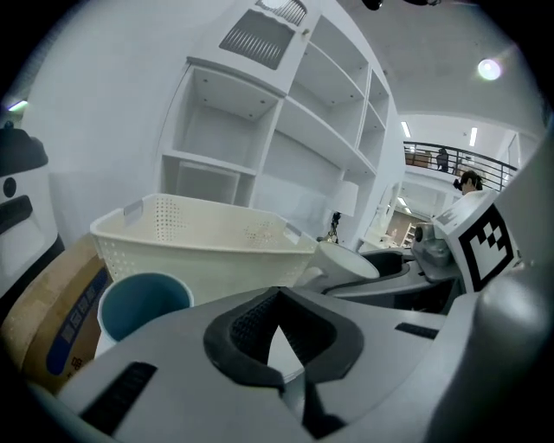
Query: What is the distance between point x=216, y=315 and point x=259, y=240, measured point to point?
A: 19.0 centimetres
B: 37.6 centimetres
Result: B
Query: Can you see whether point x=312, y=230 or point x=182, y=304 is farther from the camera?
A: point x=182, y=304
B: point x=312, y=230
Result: B
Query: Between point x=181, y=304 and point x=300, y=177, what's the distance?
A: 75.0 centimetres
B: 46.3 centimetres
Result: A
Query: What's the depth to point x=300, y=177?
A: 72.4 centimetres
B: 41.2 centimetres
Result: A
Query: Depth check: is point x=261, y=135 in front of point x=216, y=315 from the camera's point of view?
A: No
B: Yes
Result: A
